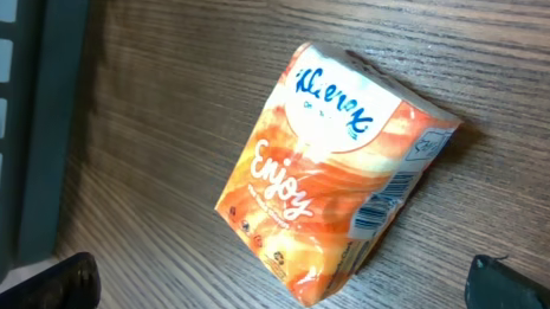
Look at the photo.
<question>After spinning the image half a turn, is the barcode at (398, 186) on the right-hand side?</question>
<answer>no</answer>
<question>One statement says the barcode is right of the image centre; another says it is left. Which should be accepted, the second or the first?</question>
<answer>the first</answer>
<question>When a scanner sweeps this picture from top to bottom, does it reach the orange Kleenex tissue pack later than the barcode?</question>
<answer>no</answer>
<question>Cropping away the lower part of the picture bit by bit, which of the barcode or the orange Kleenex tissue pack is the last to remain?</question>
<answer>the orange Kleenex tissue pack</answer>
